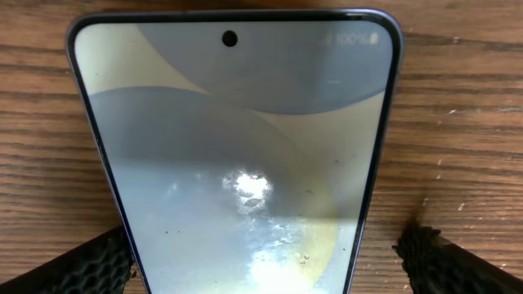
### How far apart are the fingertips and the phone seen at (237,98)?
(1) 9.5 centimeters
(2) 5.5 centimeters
(2) 5.5 centimeters

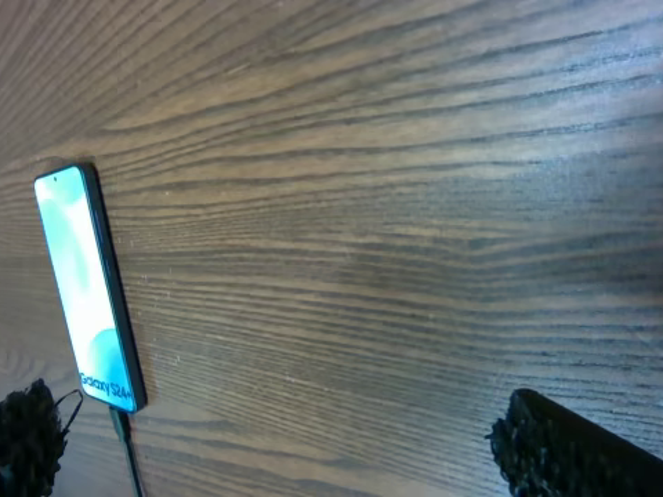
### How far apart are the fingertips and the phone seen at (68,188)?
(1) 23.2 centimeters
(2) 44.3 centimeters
(1) 23.2 centimeters

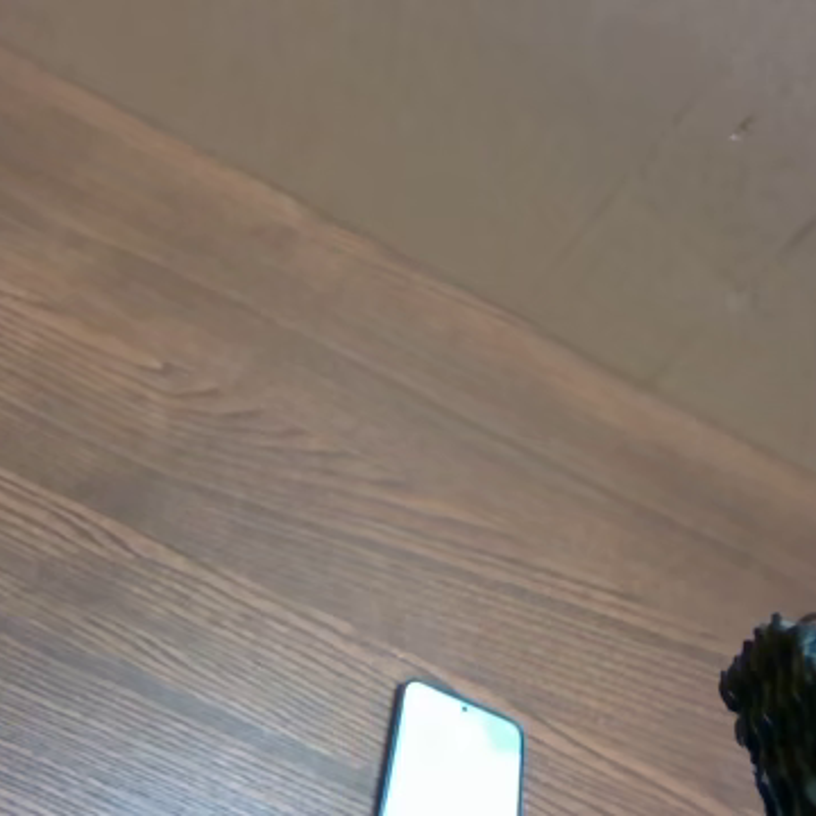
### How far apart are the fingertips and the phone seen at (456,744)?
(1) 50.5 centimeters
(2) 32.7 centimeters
(2) 32.7 centimeters

